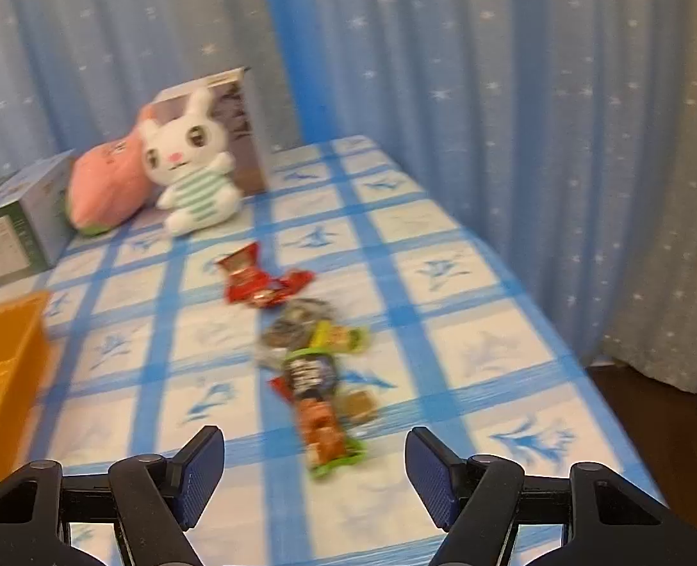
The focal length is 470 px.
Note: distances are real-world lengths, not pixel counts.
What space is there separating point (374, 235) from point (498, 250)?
19.57 inches

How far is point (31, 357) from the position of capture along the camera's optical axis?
0.406m

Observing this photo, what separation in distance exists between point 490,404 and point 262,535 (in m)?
0.188

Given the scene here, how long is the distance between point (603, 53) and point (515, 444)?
814mm

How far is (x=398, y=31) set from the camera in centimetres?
75.1

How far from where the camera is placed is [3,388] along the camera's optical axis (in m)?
0.336

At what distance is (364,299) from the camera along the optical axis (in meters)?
0.467

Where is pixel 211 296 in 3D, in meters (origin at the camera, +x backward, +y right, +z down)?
(-0.512, -0.150, 0.013)

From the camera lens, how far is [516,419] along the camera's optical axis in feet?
1.062

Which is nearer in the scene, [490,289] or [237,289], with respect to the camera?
[490,289]

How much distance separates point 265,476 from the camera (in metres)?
0.317

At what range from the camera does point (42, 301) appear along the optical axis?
1.466 feet

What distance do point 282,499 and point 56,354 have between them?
1.135 feet

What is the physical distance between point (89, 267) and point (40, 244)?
103 millimetres

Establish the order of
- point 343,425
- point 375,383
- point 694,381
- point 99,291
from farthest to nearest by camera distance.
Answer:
point 694,381 → point 99,291 → point 375,383 → point 343,425

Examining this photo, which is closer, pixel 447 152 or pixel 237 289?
pixel 237 289

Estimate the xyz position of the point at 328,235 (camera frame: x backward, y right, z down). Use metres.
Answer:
(-0.575, -0.024, -0.057)

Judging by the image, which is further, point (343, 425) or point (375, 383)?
point (375, 383)

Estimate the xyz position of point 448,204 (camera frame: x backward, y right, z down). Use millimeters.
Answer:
(-948, 203, -159)

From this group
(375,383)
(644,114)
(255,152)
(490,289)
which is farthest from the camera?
(644,114)

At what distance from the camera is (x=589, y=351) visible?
1.214m

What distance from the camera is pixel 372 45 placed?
797 millimetres

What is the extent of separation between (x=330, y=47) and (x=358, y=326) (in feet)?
2.015
